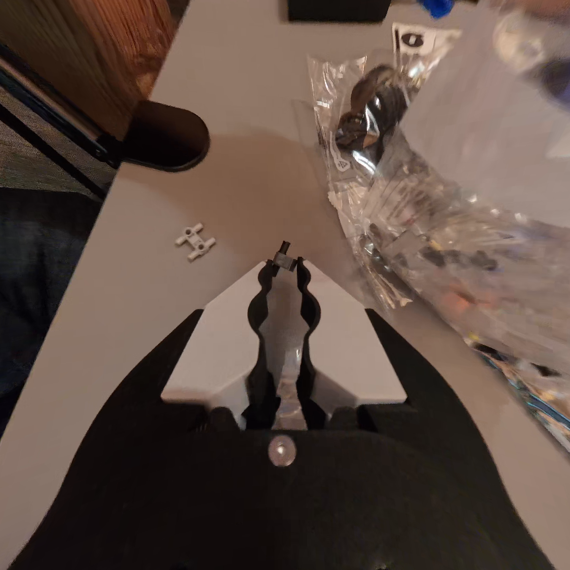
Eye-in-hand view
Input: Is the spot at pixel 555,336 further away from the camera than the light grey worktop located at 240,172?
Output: nope
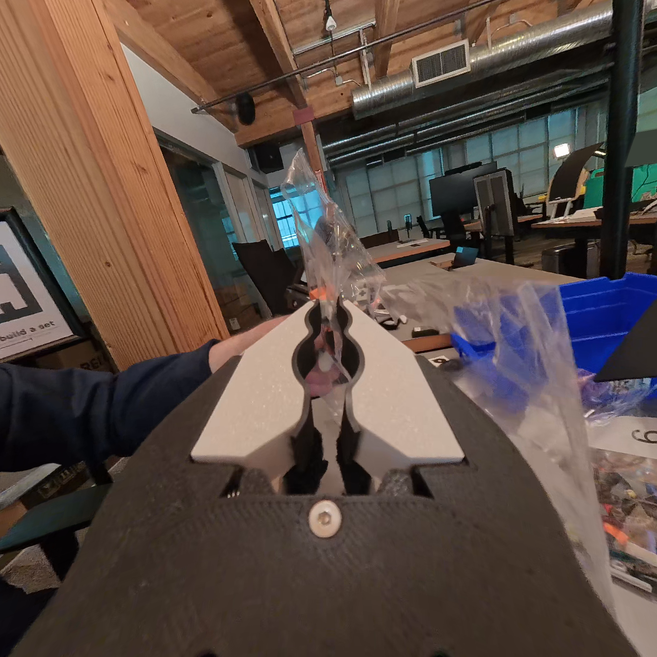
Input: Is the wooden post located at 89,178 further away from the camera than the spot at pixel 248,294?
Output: nope
